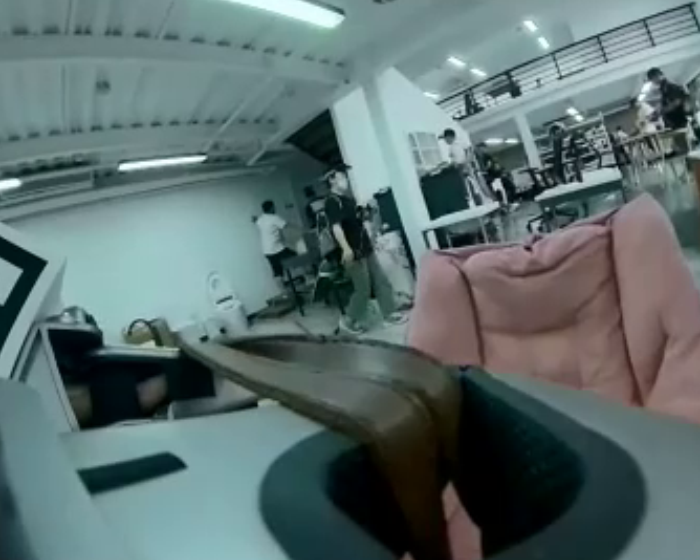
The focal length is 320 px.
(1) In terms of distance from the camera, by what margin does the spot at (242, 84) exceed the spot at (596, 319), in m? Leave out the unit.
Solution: 2.70
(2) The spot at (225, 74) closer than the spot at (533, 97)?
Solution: yes
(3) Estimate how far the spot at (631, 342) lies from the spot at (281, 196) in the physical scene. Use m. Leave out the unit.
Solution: 5.71
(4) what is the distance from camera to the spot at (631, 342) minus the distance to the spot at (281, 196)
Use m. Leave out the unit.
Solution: -5.20
